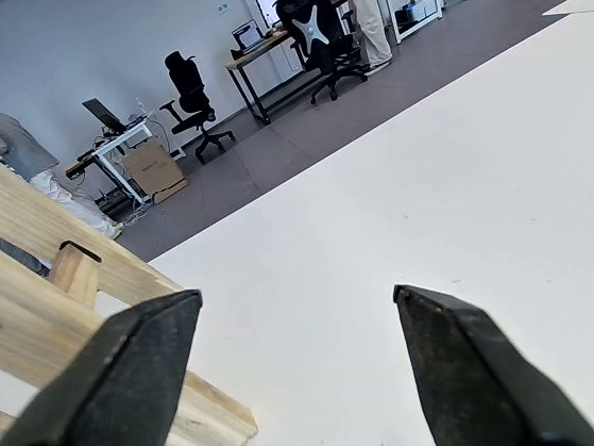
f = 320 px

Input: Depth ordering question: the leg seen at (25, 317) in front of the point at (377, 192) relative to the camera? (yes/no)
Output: Yes.
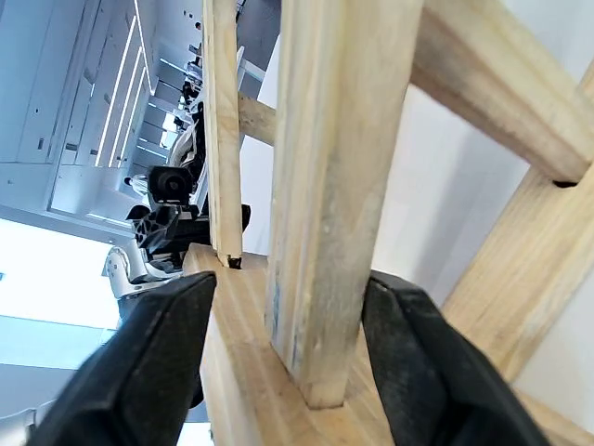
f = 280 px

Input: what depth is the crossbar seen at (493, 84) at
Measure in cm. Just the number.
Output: 8.6
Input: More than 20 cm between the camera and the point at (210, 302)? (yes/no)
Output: No.
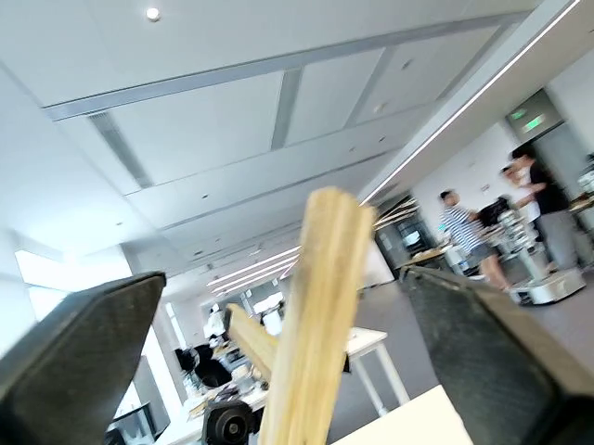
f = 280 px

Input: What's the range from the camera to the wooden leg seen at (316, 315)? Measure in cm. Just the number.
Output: 8.3
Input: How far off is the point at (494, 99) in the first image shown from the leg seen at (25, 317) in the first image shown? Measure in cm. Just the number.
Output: 44.5
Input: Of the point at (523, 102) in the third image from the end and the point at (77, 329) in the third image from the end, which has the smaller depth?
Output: point at (77, 329) in the third image from the end
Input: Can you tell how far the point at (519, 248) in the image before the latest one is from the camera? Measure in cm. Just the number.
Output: 12.5
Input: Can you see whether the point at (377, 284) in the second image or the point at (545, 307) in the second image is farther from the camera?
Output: point at (545, 307) in the second image
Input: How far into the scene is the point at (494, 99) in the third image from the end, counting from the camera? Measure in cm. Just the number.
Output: 37.4
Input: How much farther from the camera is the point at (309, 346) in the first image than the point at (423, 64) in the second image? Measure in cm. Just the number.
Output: 14.0
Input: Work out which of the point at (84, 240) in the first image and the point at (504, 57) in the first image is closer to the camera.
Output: point at (84, 240) in the first image
